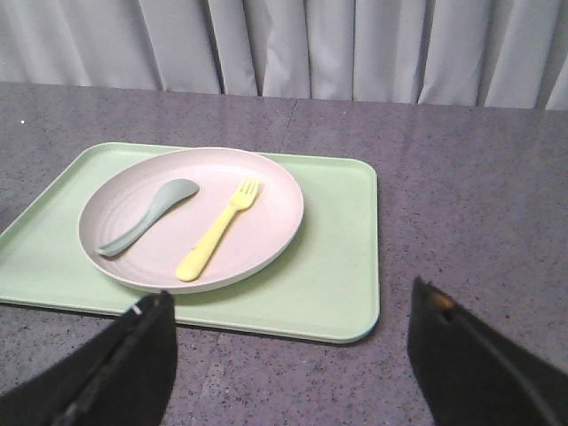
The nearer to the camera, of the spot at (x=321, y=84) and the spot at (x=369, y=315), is the spot at (x=369, y=315).
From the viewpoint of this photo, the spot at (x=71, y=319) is 38 cm away.
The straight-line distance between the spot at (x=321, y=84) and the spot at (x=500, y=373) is 68 cm.
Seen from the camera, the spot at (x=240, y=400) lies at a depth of 32 cm.
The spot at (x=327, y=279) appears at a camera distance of 40 cm.
